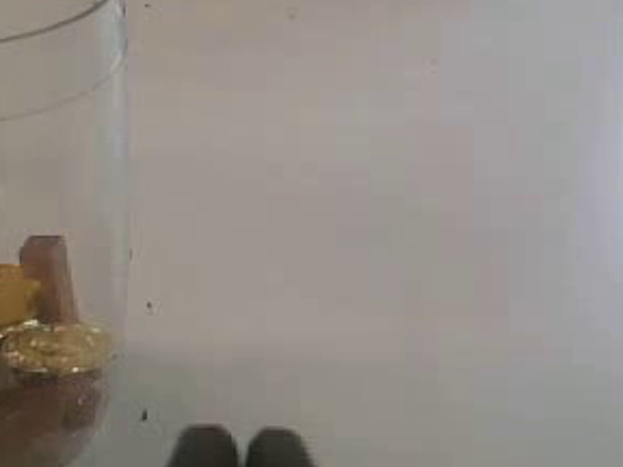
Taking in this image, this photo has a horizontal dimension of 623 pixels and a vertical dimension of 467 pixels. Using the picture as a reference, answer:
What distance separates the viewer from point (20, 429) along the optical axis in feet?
1.005

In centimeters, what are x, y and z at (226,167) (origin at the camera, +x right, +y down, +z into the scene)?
(-4.0, -3.1, 49.6)

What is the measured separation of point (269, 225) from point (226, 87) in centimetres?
13.1

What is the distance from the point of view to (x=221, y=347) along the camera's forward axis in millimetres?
391

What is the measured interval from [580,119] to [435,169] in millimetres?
97

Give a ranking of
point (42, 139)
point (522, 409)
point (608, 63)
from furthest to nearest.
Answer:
point (608, 63), point (522, 409), point (42, 139)

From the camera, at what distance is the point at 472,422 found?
0.369 meters

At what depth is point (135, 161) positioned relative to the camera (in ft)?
1.625

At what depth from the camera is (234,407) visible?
0.365m

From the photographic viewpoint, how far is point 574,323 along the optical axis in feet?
1.375

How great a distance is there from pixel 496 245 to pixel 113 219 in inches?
8.21

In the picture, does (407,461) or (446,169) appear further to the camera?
(446,169)

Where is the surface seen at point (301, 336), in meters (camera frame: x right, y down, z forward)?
(-0.004, 0.039, 0.399)

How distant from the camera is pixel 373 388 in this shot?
379mm

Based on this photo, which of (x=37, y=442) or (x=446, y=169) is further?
(x=446, y=169)

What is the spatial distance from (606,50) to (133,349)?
1.203 ft

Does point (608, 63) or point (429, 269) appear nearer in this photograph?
point (429, 269)

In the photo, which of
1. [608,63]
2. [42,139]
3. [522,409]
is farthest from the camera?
[608,63]

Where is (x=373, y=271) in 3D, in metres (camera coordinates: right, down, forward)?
(0.025, 0.015, 0.437)

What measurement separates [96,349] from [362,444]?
0.323 feet

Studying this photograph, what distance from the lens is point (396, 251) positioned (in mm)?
450

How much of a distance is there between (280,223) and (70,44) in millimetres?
221

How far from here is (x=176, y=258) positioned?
434mm
